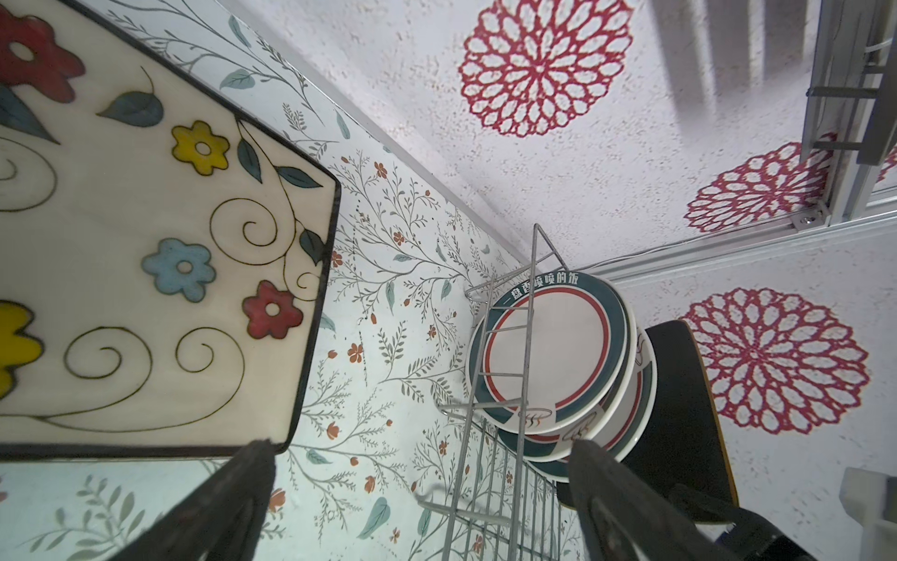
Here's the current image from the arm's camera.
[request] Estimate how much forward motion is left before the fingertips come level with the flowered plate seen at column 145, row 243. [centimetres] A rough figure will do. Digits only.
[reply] 11
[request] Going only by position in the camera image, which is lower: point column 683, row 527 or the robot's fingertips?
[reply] point column 683, row 527
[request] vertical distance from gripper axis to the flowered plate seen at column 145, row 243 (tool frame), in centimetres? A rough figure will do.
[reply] up by 2
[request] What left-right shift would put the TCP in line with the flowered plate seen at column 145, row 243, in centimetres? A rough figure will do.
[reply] left by 16
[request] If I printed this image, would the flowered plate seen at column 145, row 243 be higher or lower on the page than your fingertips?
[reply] higher
